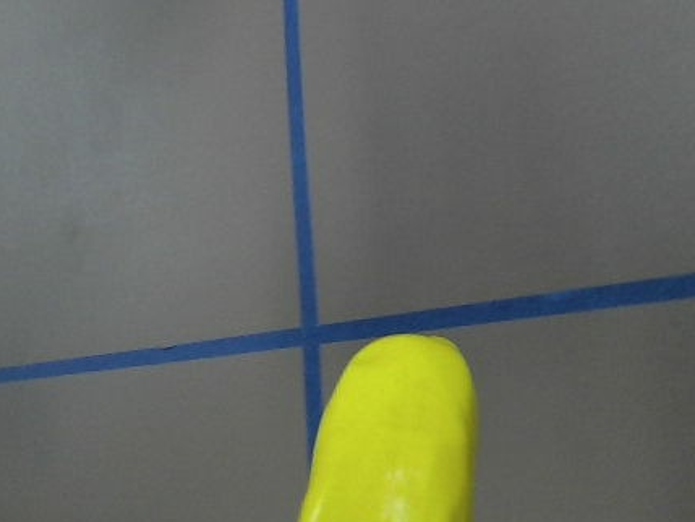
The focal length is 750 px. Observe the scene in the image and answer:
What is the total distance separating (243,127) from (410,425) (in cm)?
31.4

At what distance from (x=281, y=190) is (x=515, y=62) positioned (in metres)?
0.140

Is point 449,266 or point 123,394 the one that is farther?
point 123,394

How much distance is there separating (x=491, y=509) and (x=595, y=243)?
12.3cm

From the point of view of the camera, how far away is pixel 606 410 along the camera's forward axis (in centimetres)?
31.4

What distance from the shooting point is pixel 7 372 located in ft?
1.595

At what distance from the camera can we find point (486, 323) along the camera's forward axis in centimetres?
34.5

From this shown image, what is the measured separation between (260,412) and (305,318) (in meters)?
0.054

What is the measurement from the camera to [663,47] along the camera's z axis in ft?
1.099

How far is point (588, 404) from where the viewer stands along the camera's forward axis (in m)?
0.318

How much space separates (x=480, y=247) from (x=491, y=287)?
20 mm

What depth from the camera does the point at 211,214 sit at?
1.423 feet

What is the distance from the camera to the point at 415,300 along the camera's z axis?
363 millimetres

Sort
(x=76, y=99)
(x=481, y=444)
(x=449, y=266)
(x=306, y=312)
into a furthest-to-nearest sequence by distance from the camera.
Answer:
(x=76, y=99), (x=306, y=312), (x=449, y=266), (x=481, y=444)

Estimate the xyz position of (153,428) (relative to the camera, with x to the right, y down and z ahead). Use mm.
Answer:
(-110, 95, 419)

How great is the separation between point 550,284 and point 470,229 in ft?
0.150

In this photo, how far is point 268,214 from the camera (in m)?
0.415

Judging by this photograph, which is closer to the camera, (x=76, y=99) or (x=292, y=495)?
(x=292, y=495)

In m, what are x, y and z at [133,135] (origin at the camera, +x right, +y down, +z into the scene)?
(-0.139, -0.082, 0.479)

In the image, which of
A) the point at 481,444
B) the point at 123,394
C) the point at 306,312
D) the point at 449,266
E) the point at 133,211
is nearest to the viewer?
the point at 481,444

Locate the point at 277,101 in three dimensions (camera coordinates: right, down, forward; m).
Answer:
(-0.040, -0.092, 0.429)

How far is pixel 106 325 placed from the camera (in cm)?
45.4

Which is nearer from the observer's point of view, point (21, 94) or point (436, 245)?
point (436, 245)
